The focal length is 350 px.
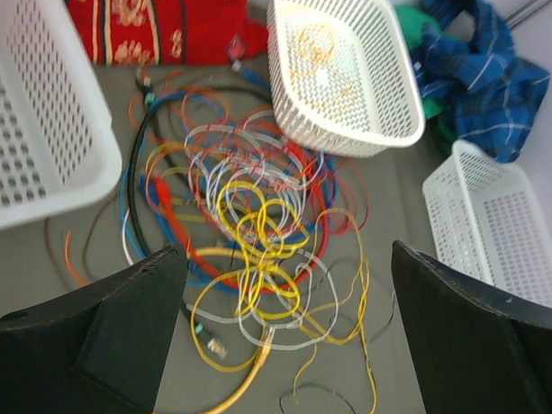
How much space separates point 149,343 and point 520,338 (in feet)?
0.33

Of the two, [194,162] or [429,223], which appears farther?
[429,223]

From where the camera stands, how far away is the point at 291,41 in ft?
1.99

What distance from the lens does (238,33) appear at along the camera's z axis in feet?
1.64

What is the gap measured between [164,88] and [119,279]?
402 millimetres

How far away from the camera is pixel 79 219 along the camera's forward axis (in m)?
0.35

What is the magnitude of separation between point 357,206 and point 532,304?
0.49m

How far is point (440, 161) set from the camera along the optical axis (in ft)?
2.48

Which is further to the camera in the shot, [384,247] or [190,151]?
[384,247]

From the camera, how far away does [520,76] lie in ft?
2.02

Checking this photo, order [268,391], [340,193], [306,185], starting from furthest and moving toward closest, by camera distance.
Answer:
[340,193], [306,185], [268,391]

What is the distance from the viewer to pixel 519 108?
2.110ft

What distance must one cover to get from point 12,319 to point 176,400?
0.32m

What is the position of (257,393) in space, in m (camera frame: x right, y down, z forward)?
(-0.020, 0.203, 0.382)

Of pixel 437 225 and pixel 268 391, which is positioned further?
pixel 437 225

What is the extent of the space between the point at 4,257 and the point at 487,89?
29.42 inches

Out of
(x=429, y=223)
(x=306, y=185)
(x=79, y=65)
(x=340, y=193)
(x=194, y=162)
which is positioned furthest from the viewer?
(x=429, y=223)

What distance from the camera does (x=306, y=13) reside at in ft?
2.13

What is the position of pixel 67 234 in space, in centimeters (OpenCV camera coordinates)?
(-20.1, 2.6, 34.1)

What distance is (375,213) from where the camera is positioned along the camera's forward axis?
58.4 cm

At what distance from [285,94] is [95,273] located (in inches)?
11.85

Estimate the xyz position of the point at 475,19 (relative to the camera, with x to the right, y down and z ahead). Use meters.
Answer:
(0.383, -0.360, 0.655)

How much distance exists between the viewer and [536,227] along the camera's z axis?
67.9 centimetres
